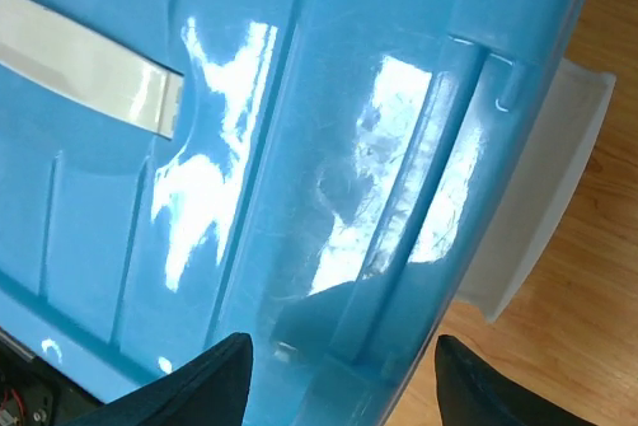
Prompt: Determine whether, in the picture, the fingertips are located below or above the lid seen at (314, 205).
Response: below

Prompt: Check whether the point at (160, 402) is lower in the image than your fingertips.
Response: yes

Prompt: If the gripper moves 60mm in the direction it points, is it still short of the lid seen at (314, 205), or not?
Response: no

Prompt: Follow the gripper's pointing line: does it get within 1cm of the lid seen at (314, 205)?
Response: no

